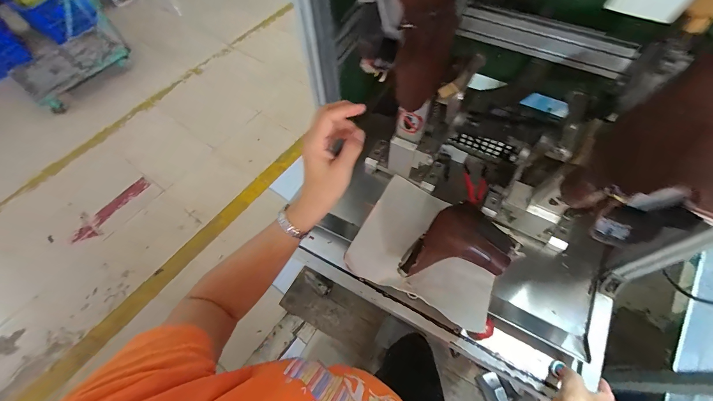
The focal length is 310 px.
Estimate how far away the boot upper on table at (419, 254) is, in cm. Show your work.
Endpoints: (366, 217), (494, 282)
True size ≈ 28.4 cm
Apparent size = sqrt((494 - 366)^2 + (282 - 217)^2) = 144 px
Depth = focal length * true size / apparent size = 310 * 28.4 / 144 = 61.1 cm
